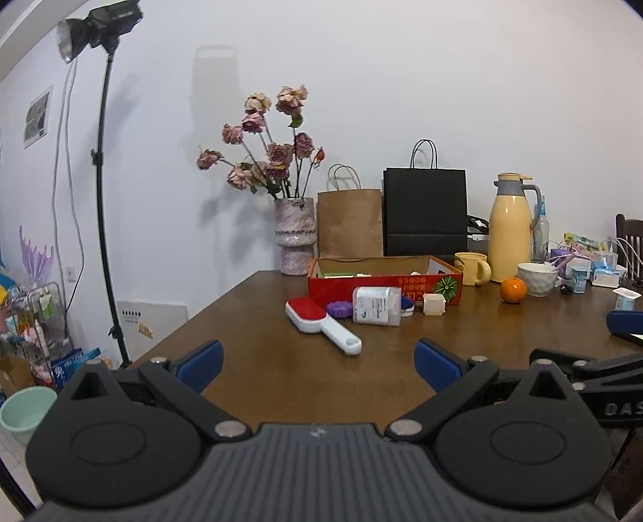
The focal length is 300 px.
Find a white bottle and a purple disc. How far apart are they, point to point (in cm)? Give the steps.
White bottle: pixel (376, 305), depth ≈ 51.0 cm
Purple disc: pixel (340, 308), depth ≈ 56.0 cm
Gap across the image ≈ 6.0 cm
Depth gap = 56.0 − 51.0 = 5.0 cm
Total distance = √(gap across the image² + depth gap²) = √(6.0² + 5.0²) = 7.8 cm
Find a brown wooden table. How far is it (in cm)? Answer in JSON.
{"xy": [281, 361], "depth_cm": 41.1}
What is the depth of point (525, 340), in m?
0.402
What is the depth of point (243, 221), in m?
1.043
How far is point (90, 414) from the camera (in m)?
0.051
